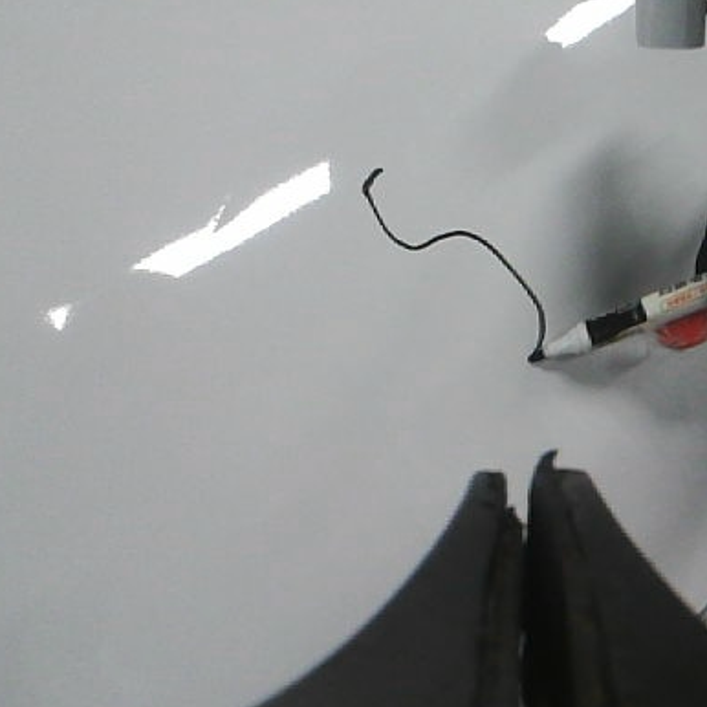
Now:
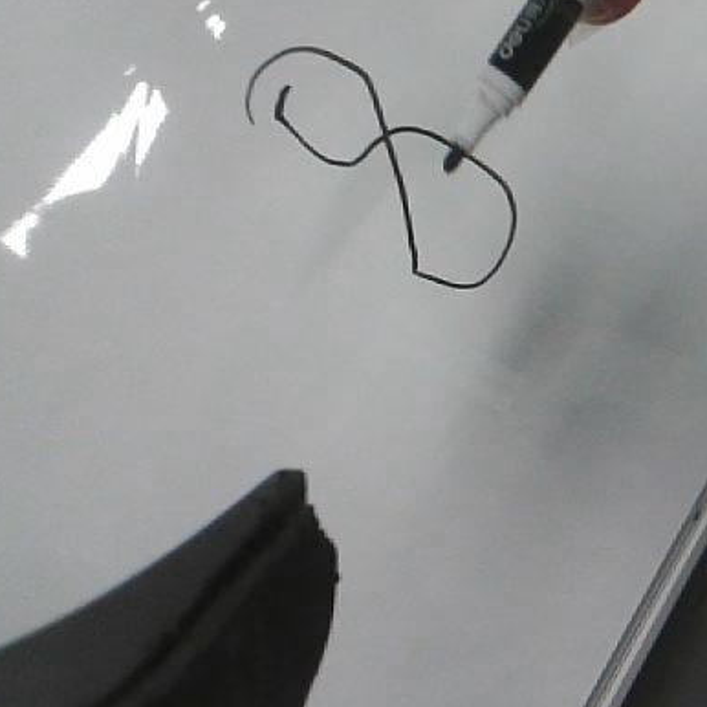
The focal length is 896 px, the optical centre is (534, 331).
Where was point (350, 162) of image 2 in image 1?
[411, 254]
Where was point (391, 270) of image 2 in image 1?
[417, 358]
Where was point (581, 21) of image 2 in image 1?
moved
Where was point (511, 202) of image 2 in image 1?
[541, 332]
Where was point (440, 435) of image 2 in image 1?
[416, 526]
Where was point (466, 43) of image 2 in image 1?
[538, 188]
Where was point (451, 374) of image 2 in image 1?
[443, 471]
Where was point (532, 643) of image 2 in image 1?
out of view
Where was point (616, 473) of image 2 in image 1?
hidden
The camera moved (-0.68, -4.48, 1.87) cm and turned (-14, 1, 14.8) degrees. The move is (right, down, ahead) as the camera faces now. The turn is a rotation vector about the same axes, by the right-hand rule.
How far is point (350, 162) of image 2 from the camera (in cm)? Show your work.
Match in image 1: (411, 254)
Lens distortion: small
With the camera's turn undone = (411, 254) rotated by (14, -1, -14.8) degrees = (343, 65)
Shift in y = 65 - 162 = -97 px
Pixels from centre = 65 - 331 = -266 px
Depth = (focal length * move down - pixels from centre * move ahead) / shift = (896 * (-4.48) - (-266) * 1.87) / (-97) = (-4014.08 - (-497.42)) / (-97) = -3516.66 / (-97) = 36.3 cm
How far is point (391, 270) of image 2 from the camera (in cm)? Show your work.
Match in image 1: (417, 358)
Lens distortion: small
With the camera's turn undone = (417, 358) rotated by (14, -1, -14.8) degrees = (381, 171)
Shift in y = 171 - 270 = -99 px
Pixels from centre = 171 - 331 = -160 px
Depth = (focal length * move down - pixels from centre * move ahead) / shift = (896 * (-4.48) - (-160) * 1.87) / (-99) = (-4014.08 - (-299.2)) / (-99) = -3714.88 / (-99) = 37.5 cm
